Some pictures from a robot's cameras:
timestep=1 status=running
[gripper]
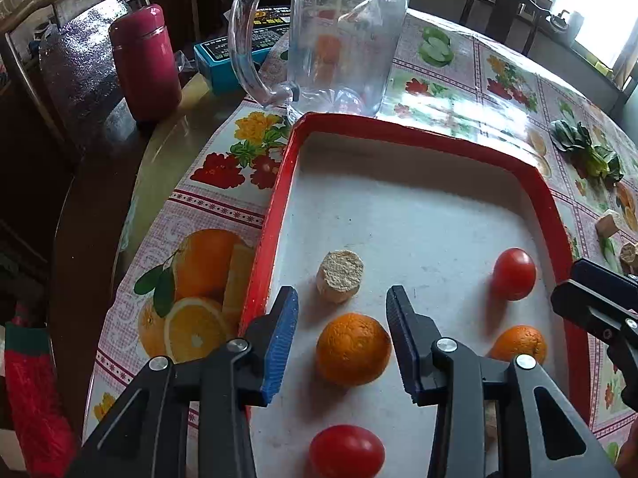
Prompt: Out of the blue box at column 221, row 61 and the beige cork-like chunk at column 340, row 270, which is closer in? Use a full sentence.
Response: Between the beige cork-like chunk at column 340, row 270 and the blue box at column 221, row 61, the nearer to the camera turns out to be the beige cork-like chunk.

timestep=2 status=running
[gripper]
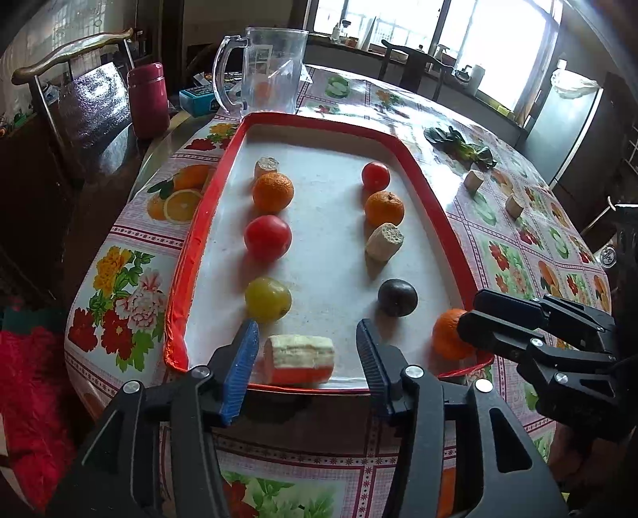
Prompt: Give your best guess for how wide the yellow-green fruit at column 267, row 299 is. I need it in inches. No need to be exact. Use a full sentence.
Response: Edge to edge, the yellow-green fruit at column 267, row 299 spans 1 inch.

